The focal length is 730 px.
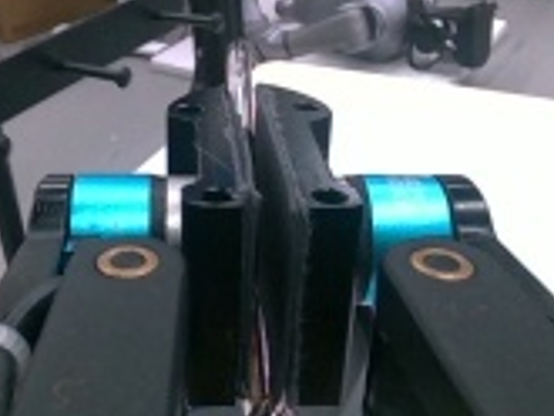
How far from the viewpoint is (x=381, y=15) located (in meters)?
1.950

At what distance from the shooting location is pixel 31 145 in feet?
6.208

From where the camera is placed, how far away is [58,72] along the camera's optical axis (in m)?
0.295

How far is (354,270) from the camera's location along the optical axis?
0.274 feet

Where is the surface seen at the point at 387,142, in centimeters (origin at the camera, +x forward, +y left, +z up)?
(59.1, -8.5, 5.3)

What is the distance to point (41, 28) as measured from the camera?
2535mm

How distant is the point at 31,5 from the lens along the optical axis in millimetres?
2463

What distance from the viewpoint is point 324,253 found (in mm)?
82

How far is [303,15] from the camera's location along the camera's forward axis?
2.121 metres

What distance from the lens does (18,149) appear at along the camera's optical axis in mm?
1870
